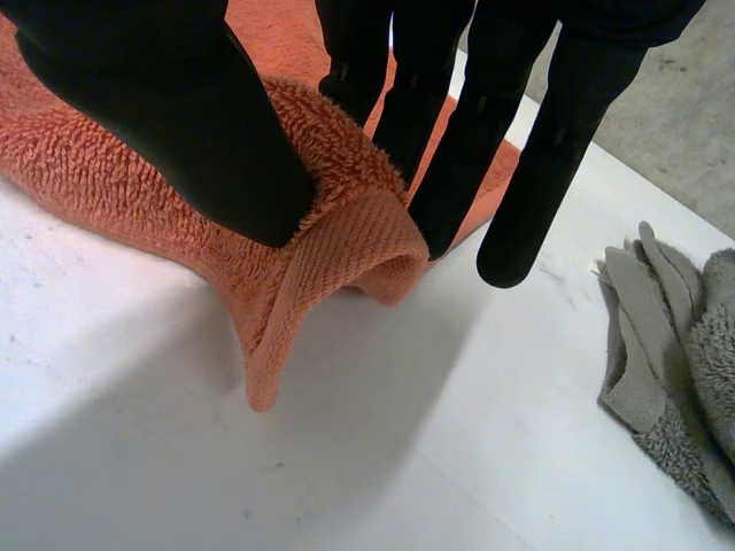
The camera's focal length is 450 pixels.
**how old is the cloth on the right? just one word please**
unknown

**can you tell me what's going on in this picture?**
a black robotic hand is pinching the edge of an orange towel on a white table, with a grey cloth lying off to the right.

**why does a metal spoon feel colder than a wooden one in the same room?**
metal conducts heat away from your hand faster than wood does.

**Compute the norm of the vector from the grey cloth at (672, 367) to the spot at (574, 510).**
9.5 centimetres

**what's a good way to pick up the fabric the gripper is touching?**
pinch it firmly near the edge and lift slowly so it doesn't slip out.

